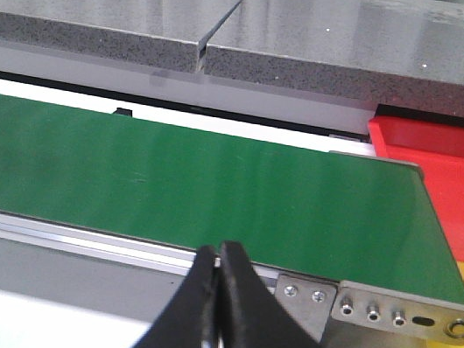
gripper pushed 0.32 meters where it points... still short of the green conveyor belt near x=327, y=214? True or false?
false
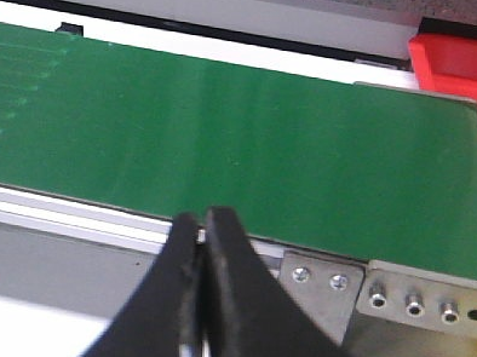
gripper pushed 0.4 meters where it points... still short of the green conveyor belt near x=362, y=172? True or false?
false
